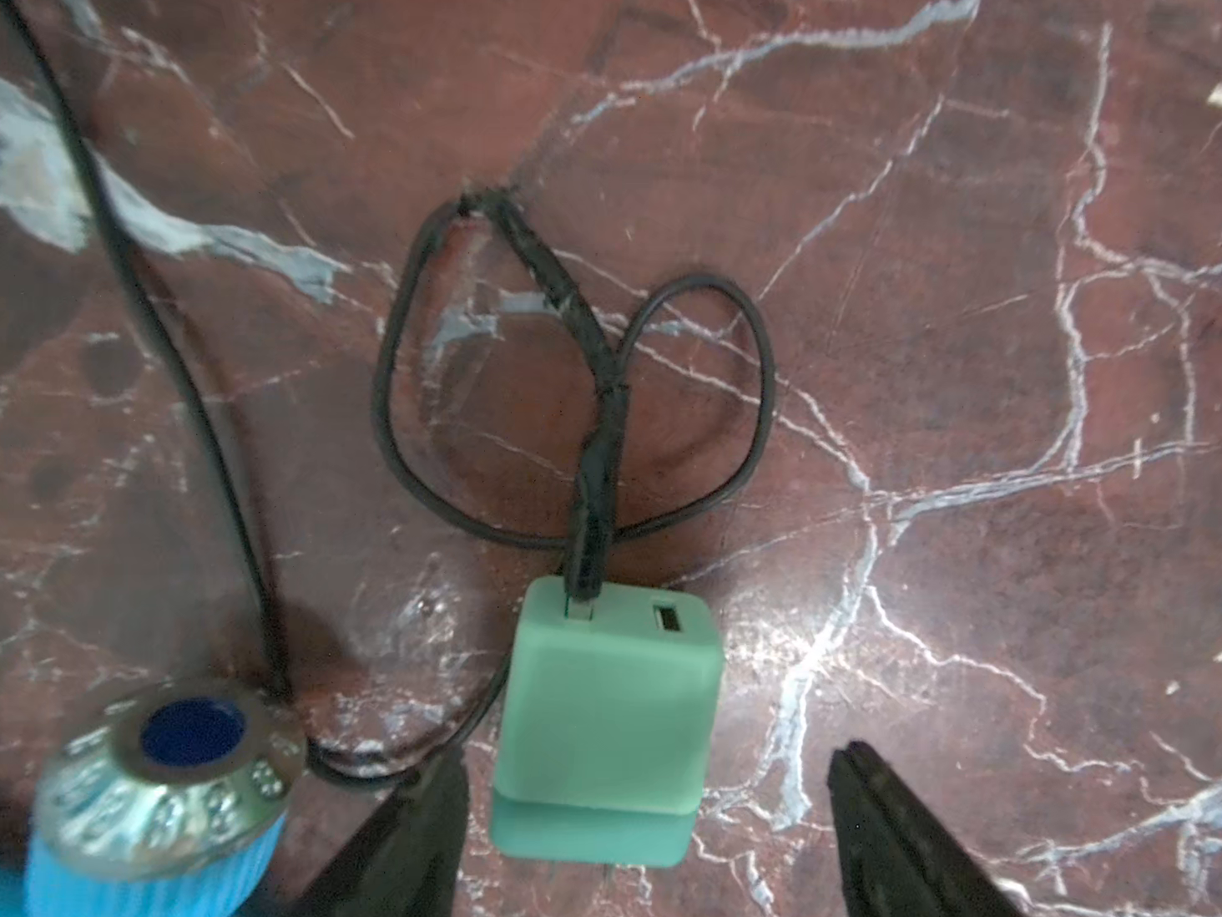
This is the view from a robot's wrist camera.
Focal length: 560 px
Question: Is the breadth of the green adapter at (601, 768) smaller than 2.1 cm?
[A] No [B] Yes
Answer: A

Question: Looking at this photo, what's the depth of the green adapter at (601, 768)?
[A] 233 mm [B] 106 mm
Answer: B

